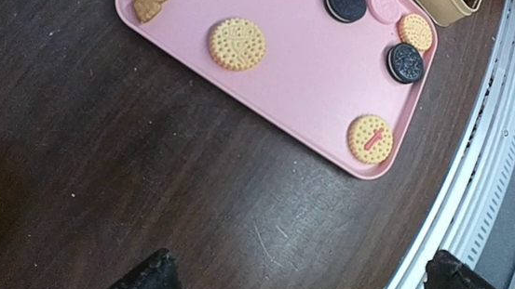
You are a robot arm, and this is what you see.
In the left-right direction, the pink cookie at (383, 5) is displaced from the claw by 9cm right.
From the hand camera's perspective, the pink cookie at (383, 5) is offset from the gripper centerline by 6cm up.
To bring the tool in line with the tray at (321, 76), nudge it right.
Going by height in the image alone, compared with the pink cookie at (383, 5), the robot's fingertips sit lower.
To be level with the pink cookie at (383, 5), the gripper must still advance 29cm.
